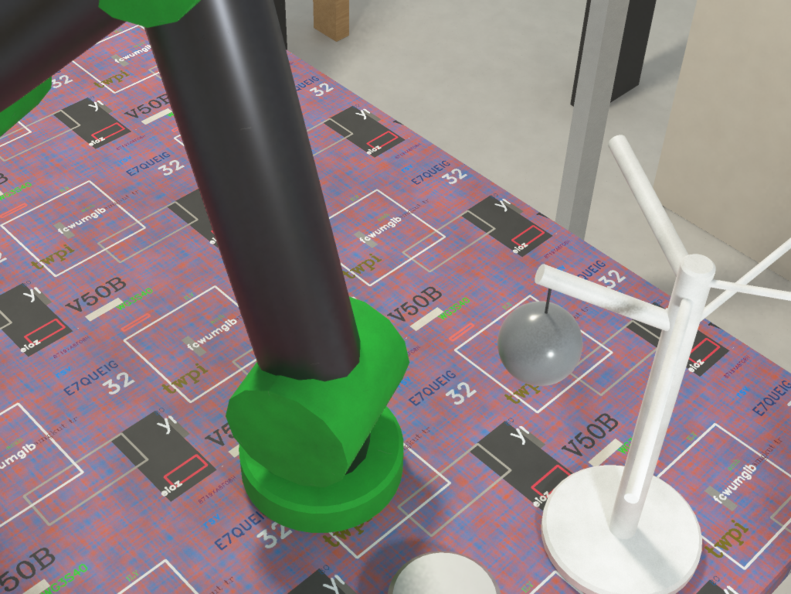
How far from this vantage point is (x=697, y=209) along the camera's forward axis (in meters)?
2.559

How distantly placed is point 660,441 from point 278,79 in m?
0.373

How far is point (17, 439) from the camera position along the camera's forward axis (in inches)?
38.85

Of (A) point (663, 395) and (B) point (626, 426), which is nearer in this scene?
(A) point (663, 395)

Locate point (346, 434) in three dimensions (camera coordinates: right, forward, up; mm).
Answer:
(-36, 843, -100)

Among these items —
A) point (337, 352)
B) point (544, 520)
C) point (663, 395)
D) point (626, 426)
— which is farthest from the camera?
point (626, 426)

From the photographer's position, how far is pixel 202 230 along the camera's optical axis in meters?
1.181

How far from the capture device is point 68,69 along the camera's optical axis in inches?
54.18

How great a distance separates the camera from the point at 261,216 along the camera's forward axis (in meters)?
0.749

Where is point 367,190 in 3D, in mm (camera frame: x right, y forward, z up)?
(-30, 1232, 113)

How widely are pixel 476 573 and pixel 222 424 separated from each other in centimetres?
27.0

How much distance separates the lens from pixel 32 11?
2.145 feet

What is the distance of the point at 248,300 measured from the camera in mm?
804

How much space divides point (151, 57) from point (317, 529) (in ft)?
2.334

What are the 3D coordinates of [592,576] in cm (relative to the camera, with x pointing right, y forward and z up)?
(15.1, 89.1, -21.5)

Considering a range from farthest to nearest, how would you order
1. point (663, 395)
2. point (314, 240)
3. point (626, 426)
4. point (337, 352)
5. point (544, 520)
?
point (626, 426) → point (544, 520) → point (337, 352) → point (314, 240) → point (663, 395)

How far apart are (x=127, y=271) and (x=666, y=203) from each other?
1.732 meters

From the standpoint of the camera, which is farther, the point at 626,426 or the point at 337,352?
the point at 626,426

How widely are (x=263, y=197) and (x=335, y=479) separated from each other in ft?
0.798

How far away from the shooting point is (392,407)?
1023 millimetres

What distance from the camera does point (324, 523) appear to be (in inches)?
36.00

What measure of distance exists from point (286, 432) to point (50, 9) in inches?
13.89

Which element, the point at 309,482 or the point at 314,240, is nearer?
the point at 314,240
